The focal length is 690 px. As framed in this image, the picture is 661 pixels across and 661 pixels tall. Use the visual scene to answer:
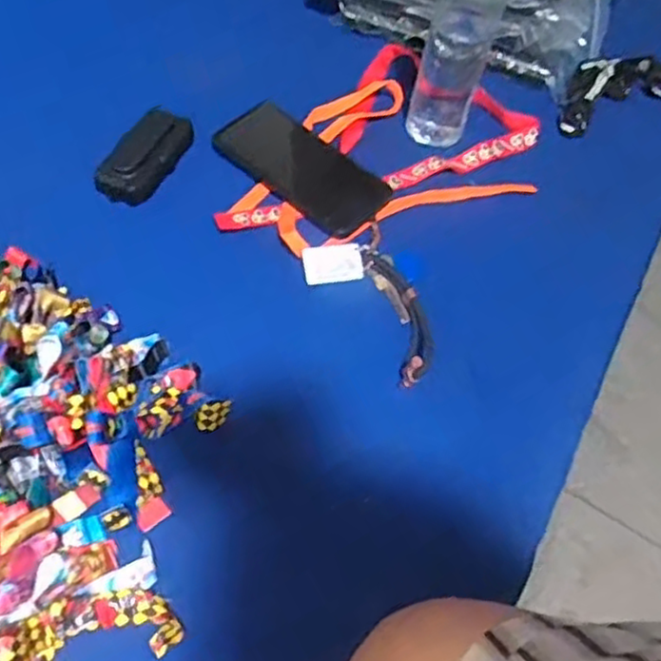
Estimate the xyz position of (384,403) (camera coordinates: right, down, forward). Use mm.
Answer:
(41, 56, 528)

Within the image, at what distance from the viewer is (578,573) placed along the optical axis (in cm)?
122.8

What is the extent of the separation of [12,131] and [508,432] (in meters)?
0.63

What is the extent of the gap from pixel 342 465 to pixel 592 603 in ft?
2.98

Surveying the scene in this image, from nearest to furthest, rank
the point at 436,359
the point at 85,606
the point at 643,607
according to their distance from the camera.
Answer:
the point at 85,606 → the point at 436,359 → the point at 643,607

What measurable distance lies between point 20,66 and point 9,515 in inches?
22.91

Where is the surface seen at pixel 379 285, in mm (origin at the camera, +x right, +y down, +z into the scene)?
(41, -37, 580)

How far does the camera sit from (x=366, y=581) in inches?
18.47

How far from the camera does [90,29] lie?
2.609 ft

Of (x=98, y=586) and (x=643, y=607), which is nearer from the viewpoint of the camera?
(x=98, y=586)

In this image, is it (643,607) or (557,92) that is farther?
(643,607)

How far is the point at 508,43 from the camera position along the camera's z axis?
28.93 inches

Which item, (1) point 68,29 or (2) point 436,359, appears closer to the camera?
(2) point 436,359

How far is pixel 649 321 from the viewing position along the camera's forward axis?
1638 mm

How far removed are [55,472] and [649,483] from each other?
1.25 metres

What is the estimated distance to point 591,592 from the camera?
1.20 m

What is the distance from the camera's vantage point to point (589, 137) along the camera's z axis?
0.74m

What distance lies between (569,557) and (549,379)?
833 mm

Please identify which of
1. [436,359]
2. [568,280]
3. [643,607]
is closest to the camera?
[436,359]

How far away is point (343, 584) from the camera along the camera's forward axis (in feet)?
1.53

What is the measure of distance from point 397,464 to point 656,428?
1.13 m

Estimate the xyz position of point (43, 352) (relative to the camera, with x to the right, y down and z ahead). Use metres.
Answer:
(-0.194, 0.015, 0.461)

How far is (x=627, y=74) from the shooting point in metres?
0.75
